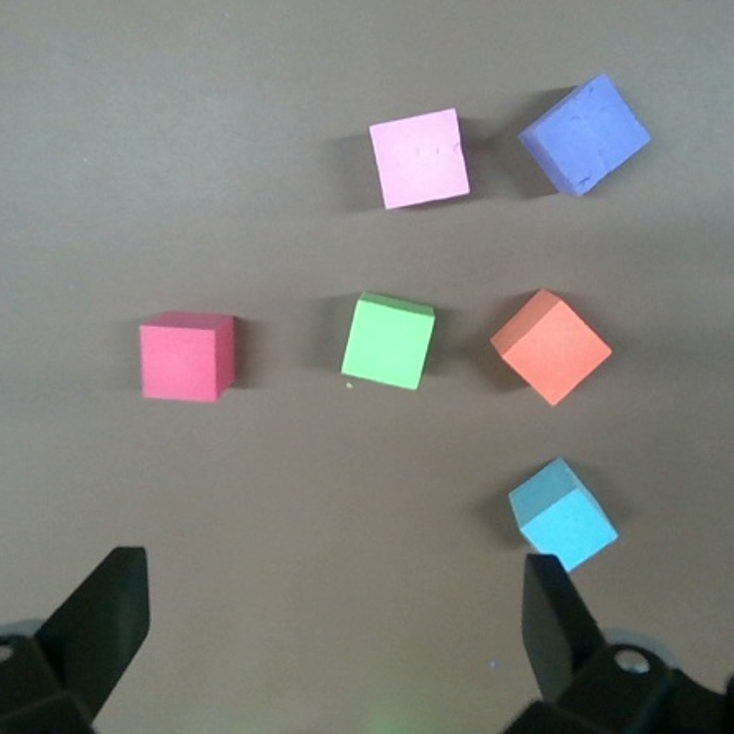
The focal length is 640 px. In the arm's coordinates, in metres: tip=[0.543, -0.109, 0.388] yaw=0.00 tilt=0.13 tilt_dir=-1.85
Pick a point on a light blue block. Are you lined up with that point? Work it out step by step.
Light blue block: at (591, 132)
Going straight down, the gripper lands at: (379, 336)
Error right in the image ≈ 0.154 m
Error up in the image ≈ 0.145 m
Image right, in the arm's axes = (cos(yaw), sin(yaw)) = (cos(0.00), sin(0.00)) = (1.000, 0.000)
Image up, in the arm's axes = (-sin(yaw), cos(yaw)) = (0.000, 1.000)
Move = error right × image right + error up × image up = 0.154 × (1.000, 0.000) + 0.145 × (0.000, 1.000) = (0.154, 0.145) m
Goal = tip + move = (0.543, -0.109) + (0.154, 0.145) = (0.697, 0.036) m
Length of the move = √(0.154² + 0.145²) = 0.212 m
Lined up (within 0.02 m)? 0.212 ≥ 0.02, so no
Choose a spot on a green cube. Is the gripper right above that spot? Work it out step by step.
Green cube: at (390, 338)
Going straight down, the gripper lands at: (379, 336)
Error right in the image ≈ 0.008 m
Error up in the image ≈ -0.002 m
Image right, in the arm's axes = (cos(yaw), sin(yaw)) = (cos(0.00), sin(0.00)) = (1.000, 0.000)
Image up, in the arm's axes = (-sin(yaw), cos(yaw)) = (0.000, 1.000)
Move = error right × image right + error up × image up = 0.008 × (1.000, 0.000) + (-0.002) × (0.000, 1.000) = (0.008, -0.002) m
Goal = tip + move = (0.543, -0.109) + (0.008, -0.002) = (0.551, -0.111) m
Length of the move = √(0.008² + (-0.002)²) = 0.008 m
Lined up (within 0.02 m)? 0.008 < 0.02, so yes
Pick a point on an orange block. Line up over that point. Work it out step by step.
Orange block: at (555, 350)
Going straight down, the gripper lands at: (379, 336)
Error right in the image ≈ 0.134 m
Error up in the image ≈ -0.014 m
Image right, in the arm's axes = (cos(yaw), sin(yaw)) = (cos(0.00), sin(0.00)) = (1.000, 0.000)
Image up, in the arm's axes = (-sin(yaw), cos(yaw)) = (0.000, 1.000)
Move = error right × image right + error up × image up = 0.134 × (1.000, 0.000) + (-0.014) × (0.000, 1.000) = (0.134, -0.014) m
Goal = tip + move = (0.543, -0.109) + (0.134, -0.014) = (0.677, -0.123) m
Length of the move = √(0.134² + (-0.014)²) = 0.135 m
Lined up before moving (within 0.02 m)? 0.135 ≥ 0.02, so no
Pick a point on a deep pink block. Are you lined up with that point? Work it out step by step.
Deep pink block: at (187, 347)
Going straight down, the gripper lands at: (379, 336)
Error right in the image ≈ -0.150 m
Error up in the image ≈ -0.006 m
Image right, in the arm's axes = (cos(yaw), sin(yaw)) = (cos(0.00), sin(0.00)) = (1.000, 0.000)
Image up, in the arm's axes = (-sin(yaw), cos(yaw)) = (0.000, 1.000)
Move = error right × image right + error up × image up = -0.150 × (1.000, 0.000) + (-0.006) × (0.000, 1.000) = (-0.150, -0.006) m
Goal = tip + move = (0.543, -0.109) + (-0.150, -0.006) = (0.393, -0.115) m
Length of the move = √((-0.150)² + (-0.006)²) = 0.150 m
Lined up (within 0.02 m)? 0.150 ≥ 0.02, so no
